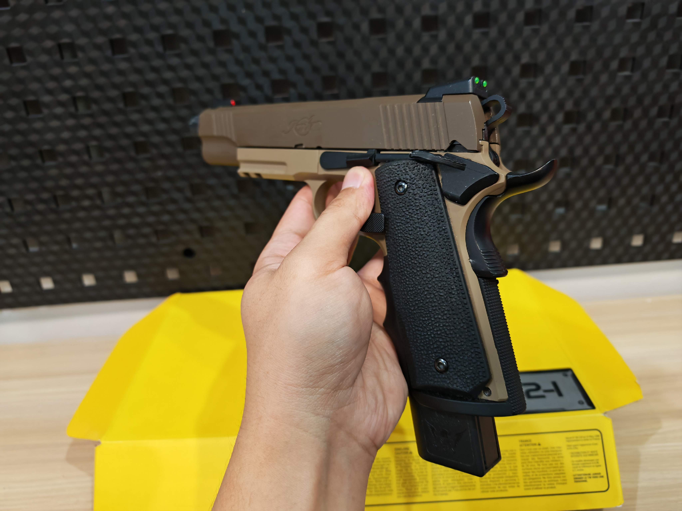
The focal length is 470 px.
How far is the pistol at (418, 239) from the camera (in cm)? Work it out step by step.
Opposite edges: (215, 109), (484, 475)
Real span ≈ 25.0 cm
Span in the image = √((484 - 215)² + (475 - 109)²) = 454 px
Depth = focal length · real span / span in the image = 470 · 25.0 / 454 = 25.9 cm
